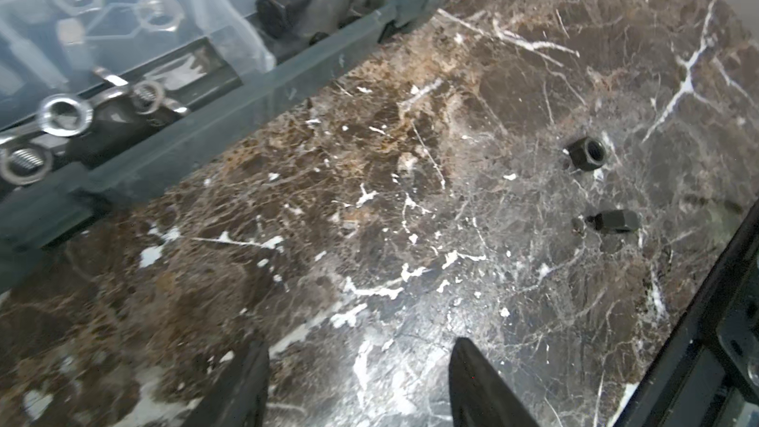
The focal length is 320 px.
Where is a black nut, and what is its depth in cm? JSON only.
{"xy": [587, 151], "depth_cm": 22.9}
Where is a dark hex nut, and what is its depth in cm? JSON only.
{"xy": [613, 221], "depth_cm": 21.4}
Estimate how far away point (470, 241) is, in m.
0.198
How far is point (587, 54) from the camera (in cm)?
27.8
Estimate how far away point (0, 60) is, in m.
0.122
